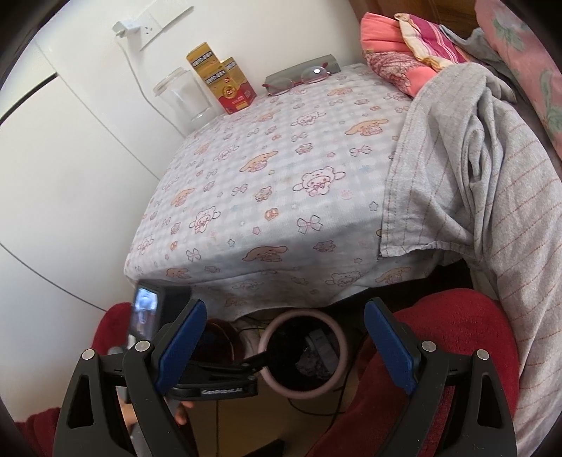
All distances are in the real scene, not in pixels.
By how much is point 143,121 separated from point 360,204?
60.3cm

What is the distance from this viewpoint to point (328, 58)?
12.21 inches

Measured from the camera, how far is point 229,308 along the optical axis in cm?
35.3

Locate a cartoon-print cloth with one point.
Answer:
(281,183)

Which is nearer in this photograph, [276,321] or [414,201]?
[414,201]

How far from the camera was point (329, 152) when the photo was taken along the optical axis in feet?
0.630

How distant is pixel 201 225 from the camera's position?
8.71 inches

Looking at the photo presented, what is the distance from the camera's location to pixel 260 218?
185 mm

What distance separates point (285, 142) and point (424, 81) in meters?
0.183

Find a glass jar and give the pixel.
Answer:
[184, 93]

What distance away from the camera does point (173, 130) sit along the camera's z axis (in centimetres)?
47.3

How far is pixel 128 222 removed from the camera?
1.541 feet

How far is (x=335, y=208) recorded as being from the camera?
0.159 meters

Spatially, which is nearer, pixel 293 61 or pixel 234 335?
pixel 293 61

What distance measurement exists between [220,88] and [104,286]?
0.513m

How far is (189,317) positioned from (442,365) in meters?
0.107

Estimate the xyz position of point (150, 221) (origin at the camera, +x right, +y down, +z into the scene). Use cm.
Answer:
(-21.5, -3.0, 29.9)

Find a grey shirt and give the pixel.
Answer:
(474,176)

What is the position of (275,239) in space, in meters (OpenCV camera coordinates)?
(-0.006, 0.000, 0.183)
